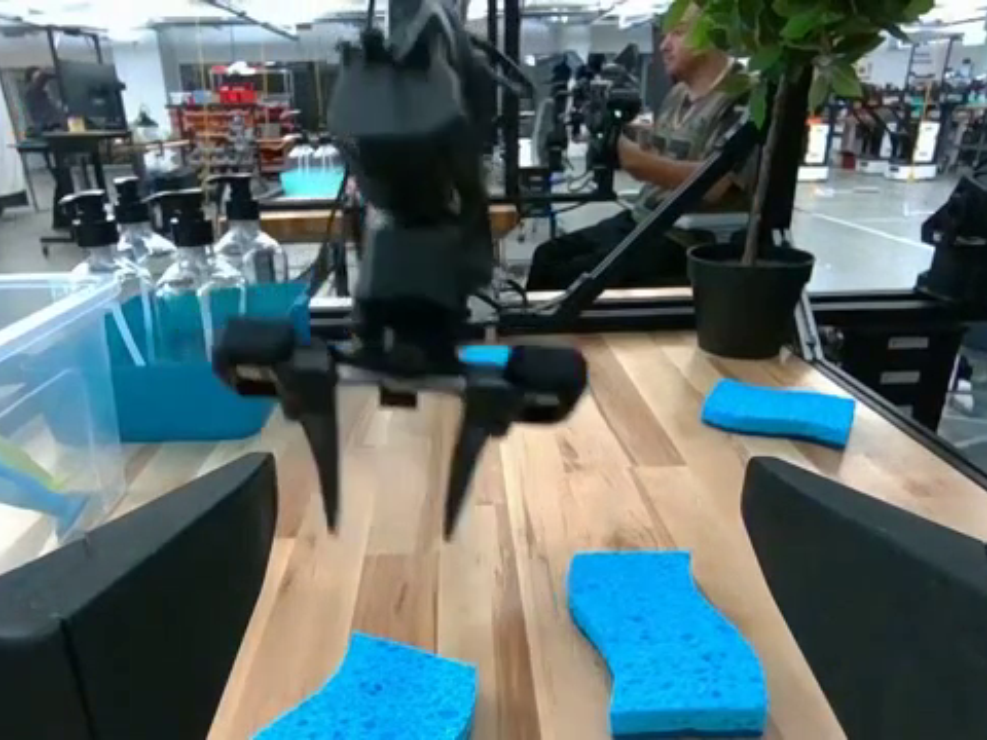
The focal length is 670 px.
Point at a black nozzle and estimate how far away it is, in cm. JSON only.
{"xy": [85, 204], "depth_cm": 51.8}
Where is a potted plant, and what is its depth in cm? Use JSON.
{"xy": [798, 38], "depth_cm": 54.2}
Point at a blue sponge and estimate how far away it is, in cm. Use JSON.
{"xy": [685, 667], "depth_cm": 28.9}
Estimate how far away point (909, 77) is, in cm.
398.1
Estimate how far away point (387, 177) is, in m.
0.323
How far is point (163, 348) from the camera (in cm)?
55.4
